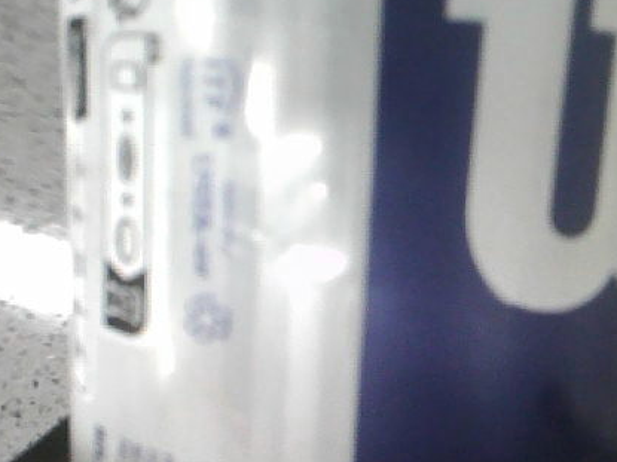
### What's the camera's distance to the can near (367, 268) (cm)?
~6.4 cm.

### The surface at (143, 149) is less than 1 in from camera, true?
No.

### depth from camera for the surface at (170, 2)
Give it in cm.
~6.4 cm.

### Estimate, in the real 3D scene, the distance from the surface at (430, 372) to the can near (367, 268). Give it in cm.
~1.1 cm.

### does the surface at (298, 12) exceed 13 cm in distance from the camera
No.

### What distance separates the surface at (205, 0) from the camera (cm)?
~6.3 cm.

